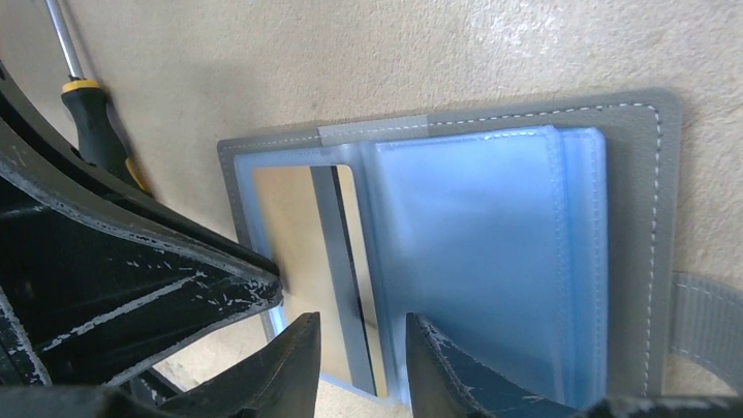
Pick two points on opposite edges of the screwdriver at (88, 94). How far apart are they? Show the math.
Physical span ≈ 2.0 cm
Endpoints: (64, 105), (102, 89)
Span in the image = √((102 − 64)² + (105 − 89)²) = 41 px
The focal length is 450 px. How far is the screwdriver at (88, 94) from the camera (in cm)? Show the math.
Distance = focal length × physical span / span in the image = 450 × 2.0 / 41 = 22.0 cm
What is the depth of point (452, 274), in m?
0.131
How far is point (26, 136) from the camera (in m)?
0.128
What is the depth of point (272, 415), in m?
0.070
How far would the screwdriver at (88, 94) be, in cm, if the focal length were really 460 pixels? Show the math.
Distance = focal length × physical span / span in the image = 460 × 2.0 / 41 = 22.4 cm
